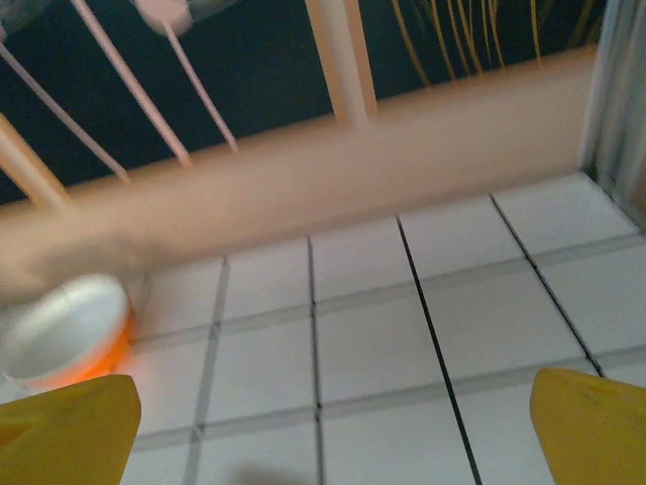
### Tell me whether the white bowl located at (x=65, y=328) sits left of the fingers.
Yes

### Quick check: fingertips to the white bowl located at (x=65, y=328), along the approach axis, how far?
10.0 inches.

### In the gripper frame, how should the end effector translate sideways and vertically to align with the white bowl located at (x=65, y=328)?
10.5 inches to the left, 7.2 inches down.

